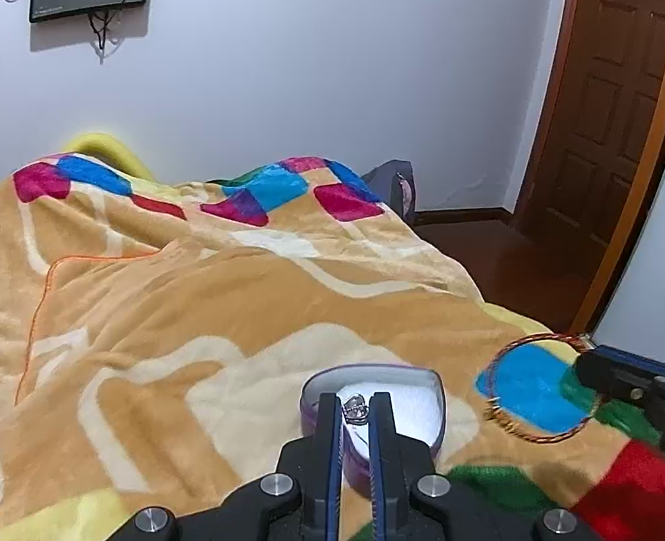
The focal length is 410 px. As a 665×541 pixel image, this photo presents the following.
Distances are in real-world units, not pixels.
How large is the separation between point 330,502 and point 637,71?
6.731ft

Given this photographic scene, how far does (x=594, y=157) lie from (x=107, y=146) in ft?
6.740

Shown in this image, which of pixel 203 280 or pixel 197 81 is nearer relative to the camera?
pixel 203 280

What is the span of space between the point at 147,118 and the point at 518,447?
1425 mm

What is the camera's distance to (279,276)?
392 mm

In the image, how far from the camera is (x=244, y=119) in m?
1.402

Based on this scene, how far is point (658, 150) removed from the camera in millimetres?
826

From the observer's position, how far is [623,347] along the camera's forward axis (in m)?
1.051

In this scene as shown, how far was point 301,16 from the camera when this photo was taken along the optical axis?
1.271m

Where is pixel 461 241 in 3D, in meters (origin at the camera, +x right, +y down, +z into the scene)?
(0.642, -0.151, 1.971)

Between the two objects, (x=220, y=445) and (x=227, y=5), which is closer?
(x=220, y=445)

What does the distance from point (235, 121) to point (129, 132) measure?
0.388 metres

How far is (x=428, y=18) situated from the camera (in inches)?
57.09

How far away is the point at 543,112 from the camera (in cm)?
185.3

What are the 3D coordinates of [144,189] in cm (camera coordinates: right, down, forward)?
(-34.4, -15.2, 68.3)

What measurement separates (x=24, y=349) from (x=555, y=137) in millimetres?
2232

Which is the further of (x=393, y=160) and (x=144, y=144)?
(x=393, y=160)

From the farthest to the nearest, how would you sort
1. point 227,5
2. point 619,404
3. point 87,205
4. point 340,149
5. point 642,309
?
point 340,149, point 227,5, point 642,309, point 87,205, point 619,404

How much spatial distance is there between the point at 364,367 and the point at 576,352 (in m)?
0.247

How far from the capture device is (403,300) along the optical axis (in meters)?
0.405

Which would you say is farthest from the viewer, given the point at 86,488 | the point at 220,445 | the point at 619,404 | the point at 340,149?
the point at 340,149

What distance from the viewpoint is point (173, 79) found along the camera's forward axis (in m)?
1.213

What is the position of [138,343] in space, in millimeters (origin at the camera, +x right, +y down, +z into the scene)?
(-164, 58, 310)
